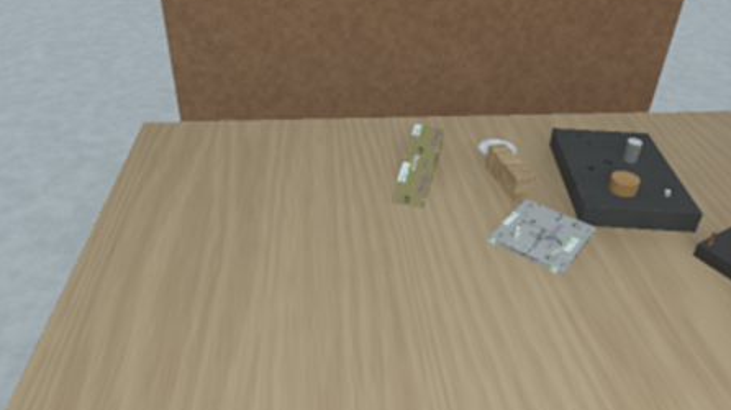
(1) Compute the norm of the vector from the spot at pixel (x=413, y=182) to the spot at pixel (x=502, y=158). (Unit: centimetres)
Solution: 13.2 cm
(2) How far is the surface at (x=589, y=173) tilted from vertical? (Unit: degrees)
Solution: 90 deg
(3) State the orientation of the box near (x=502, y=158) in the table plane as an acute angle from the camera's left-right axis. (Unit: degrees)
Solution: 75 deg
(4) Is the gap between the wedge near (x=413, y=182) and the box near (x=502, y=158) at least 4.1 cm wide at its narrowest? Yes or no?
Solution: Yes
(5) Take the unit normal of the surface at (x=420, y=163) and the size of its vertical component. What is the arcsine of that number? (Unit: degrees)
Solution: 78 deg
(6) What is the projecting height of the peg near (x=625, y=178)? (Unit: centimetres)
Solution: 1.8 cm
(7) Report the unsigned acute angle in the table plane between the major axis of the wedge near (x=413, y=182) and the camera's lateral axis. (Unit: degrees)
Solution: 75 deg
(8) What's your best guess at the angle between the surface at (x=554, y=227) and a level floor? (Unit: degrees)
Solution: 1 deg
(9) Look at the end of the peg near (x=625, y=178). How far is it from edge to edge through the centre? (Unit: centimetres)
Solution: 3.6 cm
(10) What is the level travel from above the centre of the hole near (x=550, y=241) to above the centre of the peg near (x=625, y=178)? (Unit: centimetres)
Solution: 14.6 cm
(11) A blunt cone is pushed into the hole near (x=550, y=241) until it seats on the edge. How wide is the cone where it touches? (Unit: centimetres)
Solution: 2.8 cm
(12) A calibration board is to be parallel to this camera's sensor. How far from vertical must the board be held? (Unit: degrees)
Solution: 36 deg
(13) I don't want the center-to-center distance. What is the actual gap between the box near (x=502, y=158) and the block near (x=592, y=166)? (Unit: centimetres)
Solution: 5.5 cm
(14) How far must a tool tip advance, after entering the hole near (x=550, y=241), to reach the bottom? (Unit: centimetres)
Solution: 0.7 cm
